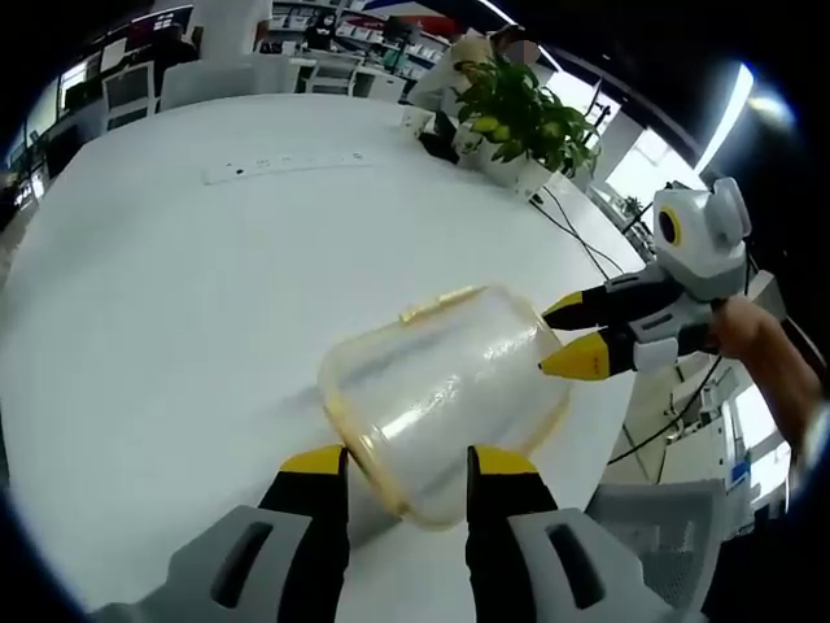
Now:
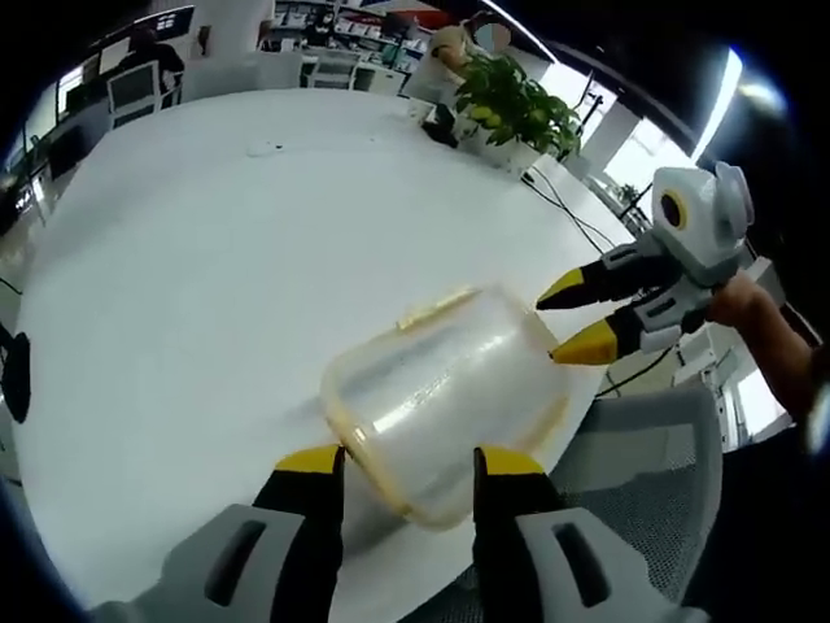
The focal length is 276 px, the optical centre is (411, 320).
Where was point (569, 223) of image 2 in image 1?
[579, 250]
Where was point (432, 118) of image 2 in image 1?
[430, 129]
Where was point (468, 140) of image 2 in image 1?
[471, 155]
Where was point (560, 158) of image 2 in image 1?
[565, 171]
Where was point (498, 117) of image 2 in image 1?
[506, 129]
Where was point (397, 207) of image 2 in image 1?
[379, 253]
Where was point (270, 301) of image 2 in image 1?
[207, 415]
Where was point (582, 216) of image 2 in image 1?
[593, 242]
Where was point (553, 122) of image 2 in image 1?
[569, 137]
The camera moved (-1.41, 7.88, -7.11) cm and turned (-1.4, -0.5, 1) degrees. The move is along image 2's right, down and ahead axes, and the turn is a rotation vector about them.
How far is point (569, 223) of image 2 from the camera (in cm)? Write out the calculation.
In image 1: (579, 250)
Lens distortion: too large to triangulate
Depth ≈ 64.8 cm
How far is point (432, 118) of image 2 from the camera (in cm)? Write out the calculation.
In image 1: (430, 129)
Lens distortion: too large to triangulate
Depth ≈ 75.2 cm
